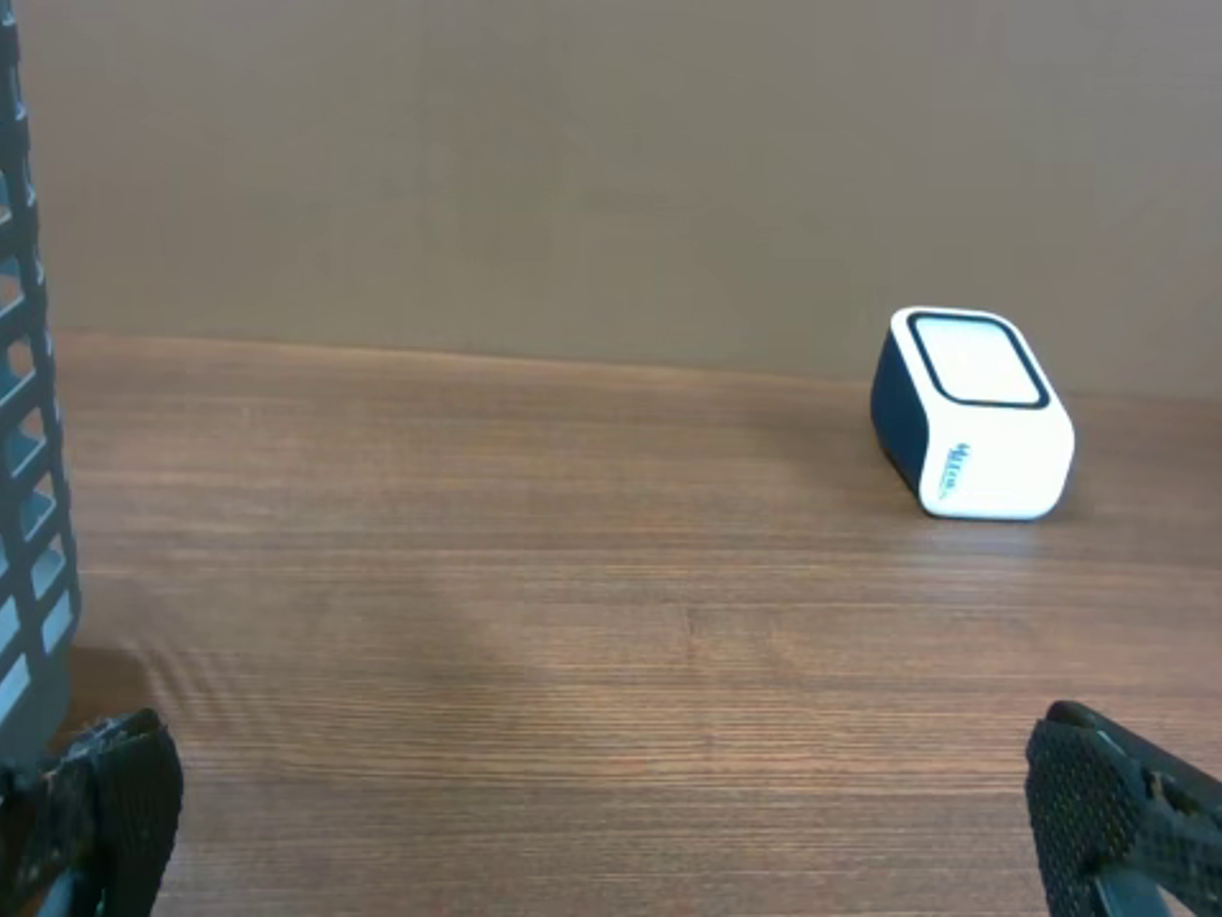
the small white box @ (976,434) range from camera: 460 millimeters
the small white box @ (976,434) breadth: 112 millimeters
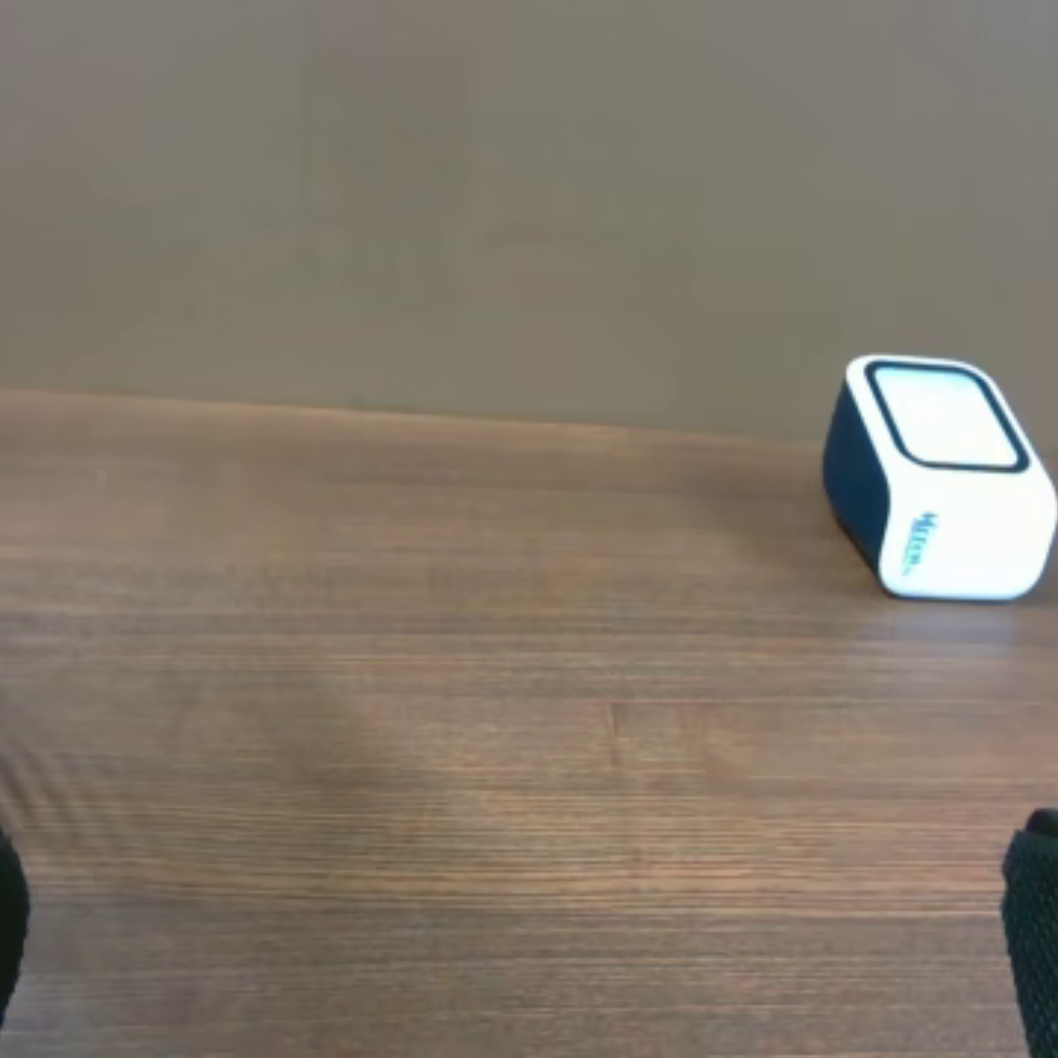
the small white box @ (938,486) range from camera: 462 millimeters
